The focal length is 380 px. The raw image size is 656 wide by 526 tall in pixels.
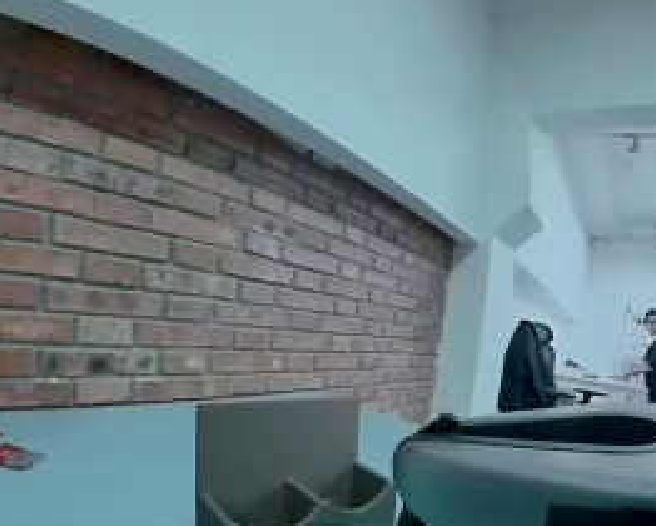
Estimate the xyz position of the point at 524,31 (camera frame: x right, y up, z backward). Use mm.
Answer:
(1056, 1312, -1887)

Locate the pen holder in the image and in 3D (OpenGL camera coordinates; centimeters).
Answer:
[279,462], at (-3.7, -14.7, -25.3)

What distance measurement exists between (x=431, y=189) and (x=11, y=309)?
1.28 meters

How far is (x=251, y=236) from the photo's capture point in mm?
913

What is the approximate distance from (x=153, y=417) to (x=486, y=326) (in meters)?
1.53

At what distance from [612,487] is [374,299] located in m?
1.25

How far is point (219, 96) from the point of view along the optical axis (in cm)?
76.9

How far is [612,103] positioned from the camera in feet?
5.01

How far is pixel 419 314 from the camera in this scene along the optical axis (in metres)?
1.56

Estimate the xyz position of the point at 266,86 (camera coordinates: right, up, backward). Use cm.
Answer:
(-12.4, 37.3, -78.3)

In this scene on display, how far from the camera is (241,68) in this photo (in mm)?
730

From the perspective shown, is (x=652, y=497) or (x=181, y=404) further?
(x=181, y=404)

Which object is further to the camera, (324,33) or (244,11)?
(324,33)

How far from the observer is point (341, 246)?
3.858ft

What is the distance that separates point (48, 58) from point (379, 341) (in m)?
1.21

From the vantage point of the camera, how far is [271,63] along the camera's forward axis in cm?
79.0

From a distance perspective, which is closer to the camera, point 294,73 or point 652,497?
point 652,497

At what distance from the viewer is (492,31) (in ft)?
6.60
